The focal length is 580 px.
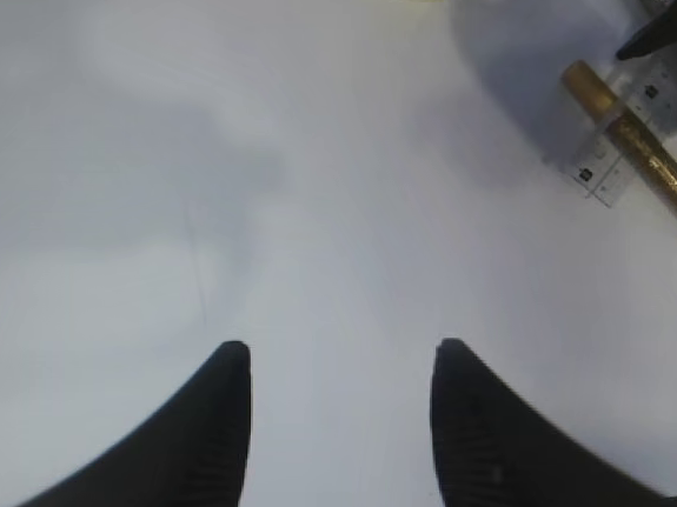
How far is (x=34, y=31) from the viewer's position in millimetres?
246

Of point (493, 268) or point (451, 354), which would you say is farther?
point (493, 268)

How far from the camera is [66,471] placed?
0.265m

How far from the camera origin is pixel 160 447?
80 millimetres

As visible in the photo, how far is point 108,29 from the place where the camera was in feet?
0.816

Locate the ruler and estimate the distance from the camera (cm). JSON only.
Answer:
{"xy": [602, 165], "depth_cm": 27.3}

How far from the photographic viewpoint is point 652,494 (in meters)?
0.070

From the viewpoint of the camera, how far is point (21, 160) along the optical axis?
25.1 centimetres

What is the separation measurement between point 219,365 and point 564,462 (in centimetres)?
5.8

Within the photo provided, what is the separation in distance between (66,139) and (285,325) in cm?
12.7

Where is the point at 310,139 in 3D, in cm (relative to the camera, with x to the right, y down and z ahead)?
(-1.3, -5.2, 26.1)

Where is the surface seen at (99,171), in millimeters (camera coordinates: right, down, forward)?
(-105, -36, 254)

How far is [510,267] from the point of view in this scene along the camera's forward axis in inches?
10.81

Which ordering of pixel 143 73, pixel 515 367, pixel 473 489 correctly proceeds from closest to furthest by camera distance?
pixel 473 489
pixel 143 73
pixel 515 367

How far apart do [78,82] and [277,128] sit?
88 mm

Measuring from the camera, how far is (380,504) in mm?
280

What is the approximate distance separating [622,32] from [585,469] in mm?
253

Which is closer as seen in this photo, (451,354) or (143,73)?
(451,354)
